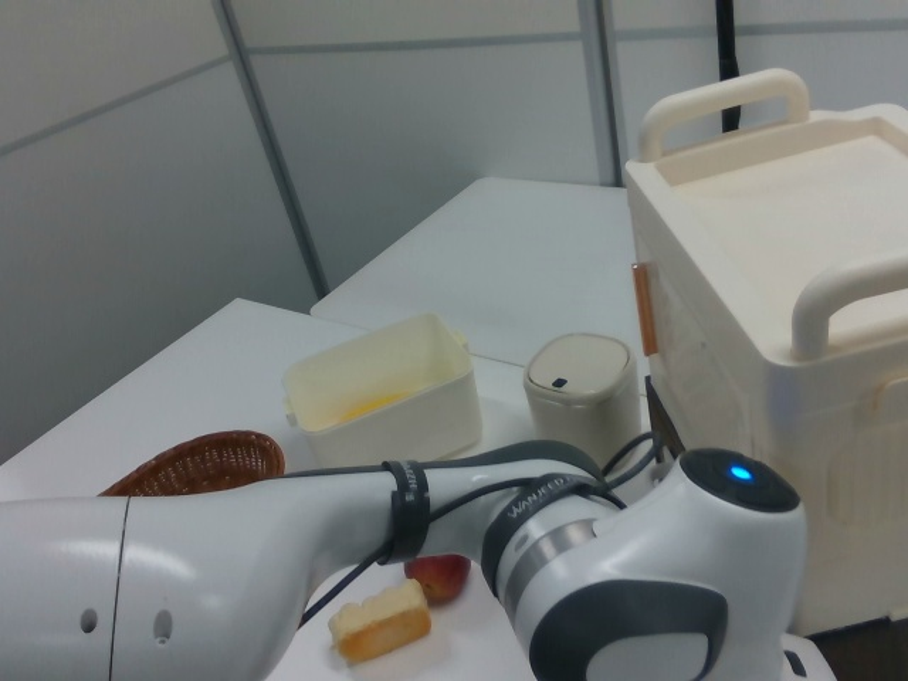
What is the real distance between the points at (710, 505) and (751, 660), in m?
0.11
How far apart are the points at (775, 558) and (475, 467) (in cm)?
19.2
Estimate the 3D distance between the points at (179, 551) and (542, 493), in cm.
22.7
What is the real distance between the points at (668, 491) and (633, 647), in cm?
8.9
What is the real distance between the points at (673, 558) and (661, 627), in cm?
3.8
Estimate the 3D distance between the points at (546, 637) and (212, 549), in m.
0.19
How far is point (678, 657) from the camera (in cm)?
46.9
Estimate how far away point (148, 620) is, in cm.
38.4
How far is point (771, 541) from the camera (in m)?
0.47
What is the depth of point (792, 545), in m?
0.48
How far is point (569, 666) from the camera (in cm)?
46.6
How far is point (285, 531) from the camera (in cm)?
44.5
